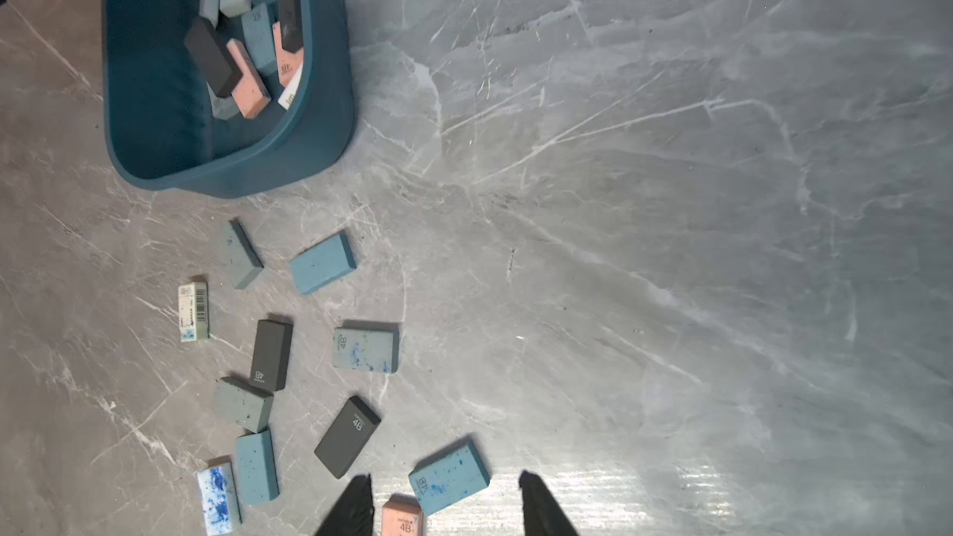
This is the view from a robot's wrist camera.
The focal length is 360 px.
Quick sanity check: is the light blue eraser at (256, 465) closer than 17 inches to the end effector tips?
Yep.

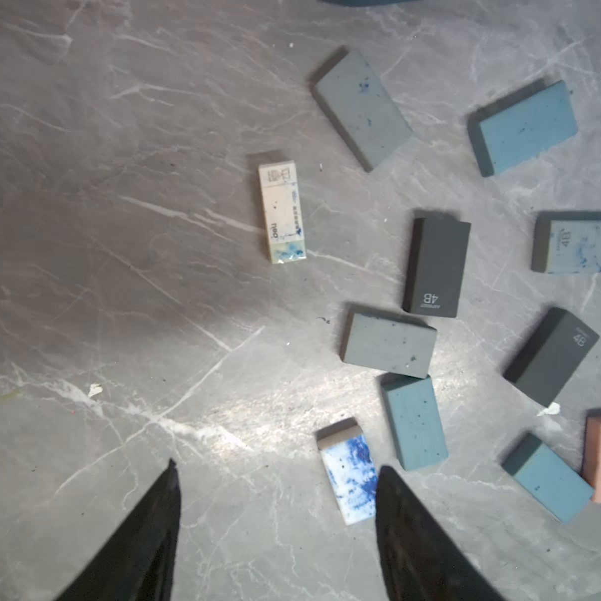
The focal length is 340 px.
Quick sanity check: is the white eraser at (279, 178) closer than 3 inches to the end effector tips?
Nope.

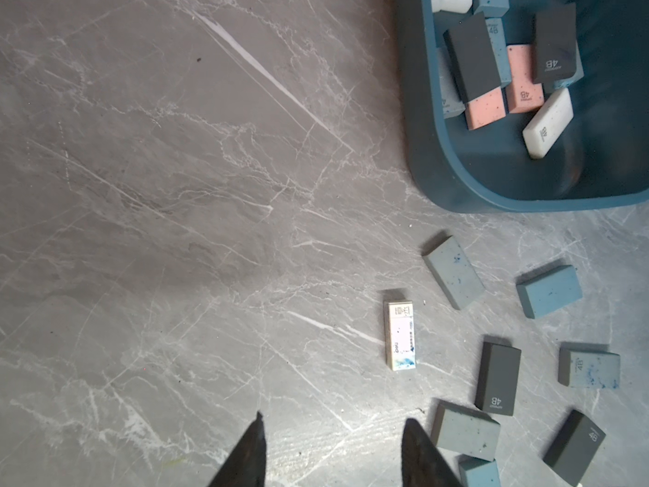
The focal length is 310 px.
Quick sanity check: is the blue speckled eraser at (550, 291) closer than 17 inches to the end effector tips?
Yep.

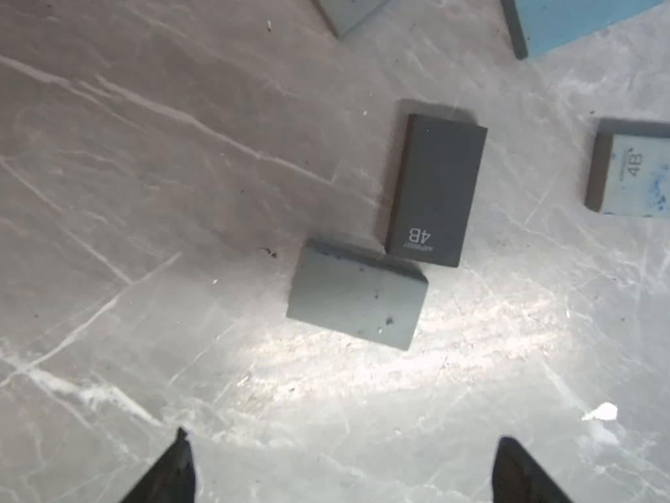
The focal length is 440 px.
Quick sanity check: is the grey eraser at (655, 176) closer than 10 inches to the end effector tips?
Yep.

